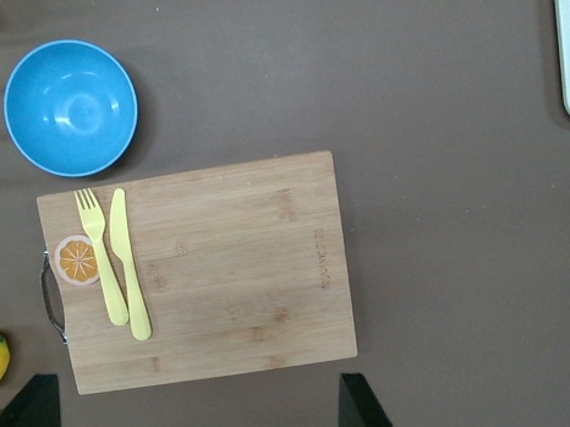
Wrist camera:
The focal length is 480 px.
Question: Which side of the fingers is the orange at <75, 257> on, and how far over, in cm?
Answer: left 16.2cm

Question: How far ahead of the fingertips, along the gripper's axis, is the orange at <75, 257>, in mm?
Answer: 360mm

